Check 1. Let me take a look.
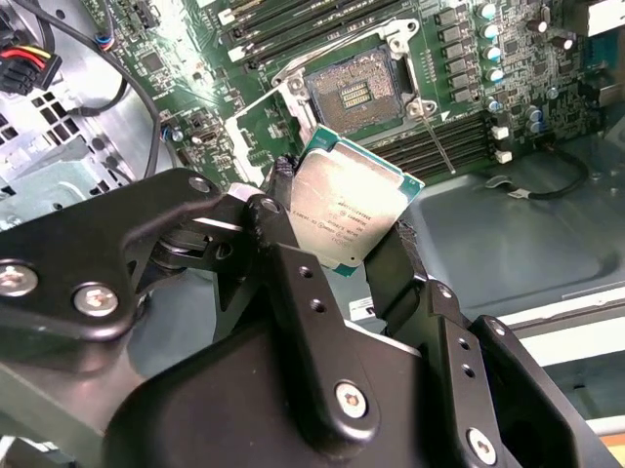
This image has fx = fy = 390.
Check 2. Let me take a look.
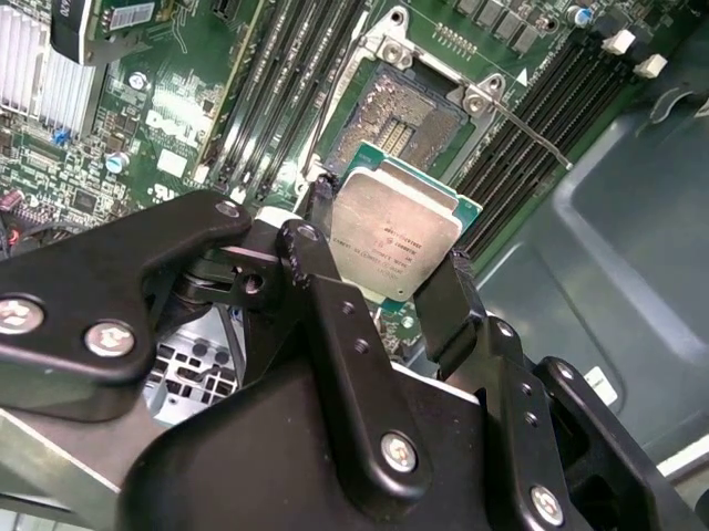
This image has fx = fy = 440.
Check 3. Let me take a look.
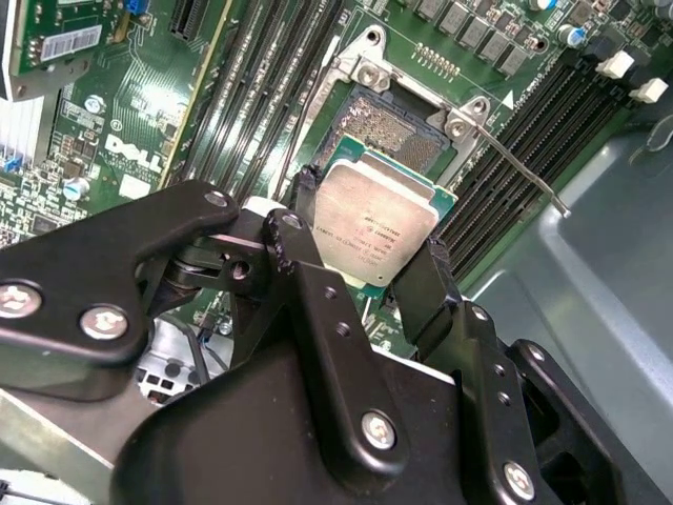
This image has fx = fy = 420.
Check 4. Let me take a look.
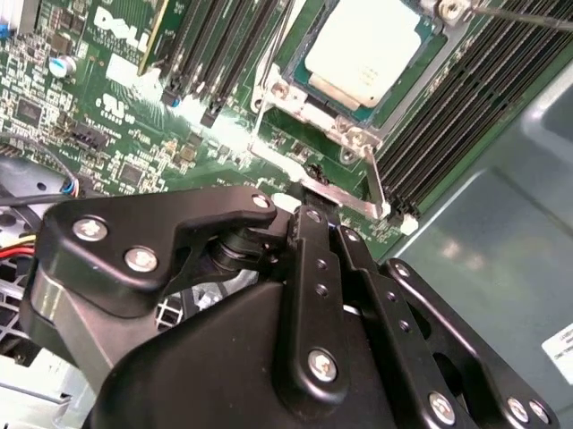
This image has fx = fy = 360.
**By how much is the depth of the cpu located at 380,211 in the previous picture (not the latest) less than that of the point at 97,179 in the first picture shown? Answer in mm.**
81 millimetres

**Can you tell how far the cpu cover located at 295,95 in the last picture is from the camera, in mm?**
About 175 millimetres

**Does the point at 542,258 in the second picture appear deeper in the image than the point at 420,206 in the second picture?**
Yes

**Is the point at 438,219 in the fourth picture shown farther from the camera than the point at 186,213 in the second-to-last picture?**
Yes

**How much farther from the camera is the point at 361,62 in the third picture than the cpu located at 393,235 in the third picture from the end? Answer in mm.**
25 millimetres

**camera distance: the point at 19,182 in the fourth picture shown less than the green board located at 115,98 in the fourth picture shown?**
No

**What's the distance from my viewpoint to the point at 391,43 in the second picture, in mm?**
About 194 millimetres

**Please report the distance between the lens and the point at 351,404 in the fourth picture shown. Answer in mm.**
About 67 millimetres

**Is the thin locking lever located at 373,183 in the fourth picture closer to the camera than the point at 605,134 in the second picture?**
Yes

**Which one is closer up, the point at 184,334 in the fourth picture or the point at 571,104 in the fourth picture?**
The point at 184,334 in the fourth picture

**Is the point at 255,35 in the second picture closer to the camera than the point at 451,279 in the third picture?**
No

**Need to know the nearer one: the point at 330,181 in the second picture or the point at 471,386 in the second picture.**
The point at 471,386 in the second picture

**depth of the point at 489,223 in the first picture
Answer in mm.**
About 261 millimetres

